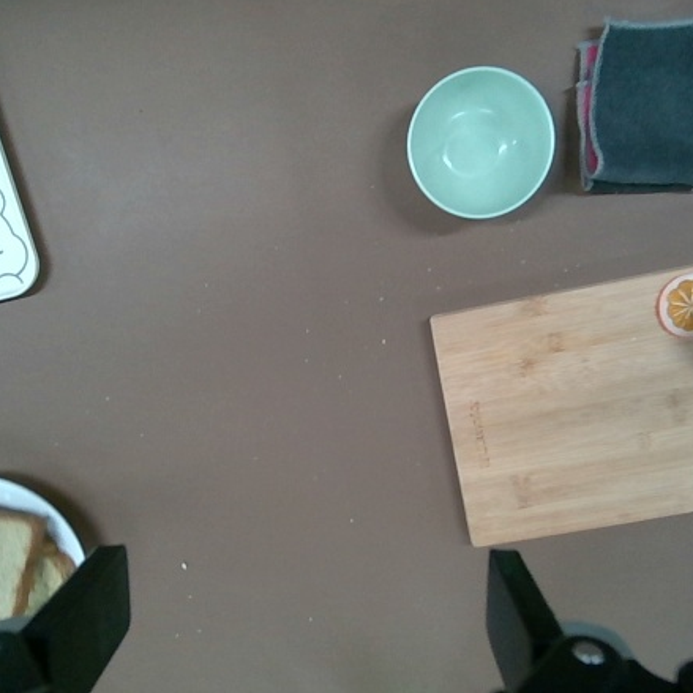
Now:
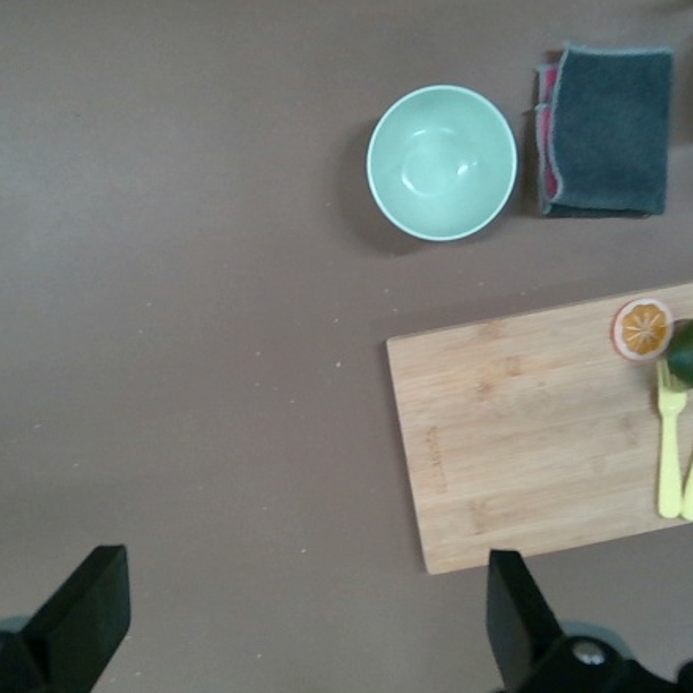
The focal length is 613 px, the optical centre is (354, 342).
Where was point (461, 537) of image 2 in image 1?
[505, 511]
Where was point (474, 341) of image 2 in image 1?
[516, 318]
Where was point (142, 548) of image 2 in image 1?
[202, 517]
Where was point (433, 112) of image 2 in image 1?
[472, 94]
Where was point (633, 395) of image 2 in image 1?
[681, 372]
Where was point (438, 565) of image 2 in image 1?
[482, 538]
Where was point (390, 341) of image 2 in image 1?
[434, 318]
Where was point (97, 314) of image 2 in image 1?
[159, 295]
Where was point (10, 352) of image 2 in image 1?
[83, 331]
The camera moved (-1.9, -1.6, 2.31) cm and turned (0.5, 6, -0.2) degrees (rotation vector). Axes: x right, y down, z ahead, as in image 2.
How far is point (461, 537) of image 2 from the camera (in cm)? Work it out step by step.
Same point in image 1: (505, 511)
Lens distortion: small
Corrected for the turn = (505, 511) rotated by (-0.5, -6, 0.2) degrees = (438, 514)
Parallax in x = 438 - 461 = -23 px
Pixels from centre = 438 - 354 = 84 px
Depth = (focal length · move right - pixels from centre · move ahead) / parallax = (613 · (-1.9) - 84 · 2.31) / (-23) = (-1164.7 - 194.04) / (-23) = -1358.74 / (-23) = 59.1 cm
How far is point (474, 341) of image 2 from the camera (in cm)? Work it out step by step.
Same point in image 1: (516, 318)
Lens distortion: small
Corrected for the turn = (516, 318) rotated by (-0.5, -6, 0.2) degrees = (449, 324)
Parallax in x = 449 - 474 = -25 px
Pixels from centre = 449 - 354 = 95 px
Depth = (focal length · move right - pixels from centre · move ahead) / parallax = (613 · (-1.9) - 95 · 2.31) / (-25) = (-1164.7 - 219.45) / (-25) = -1384.15 / (-25) = 55.4 cm
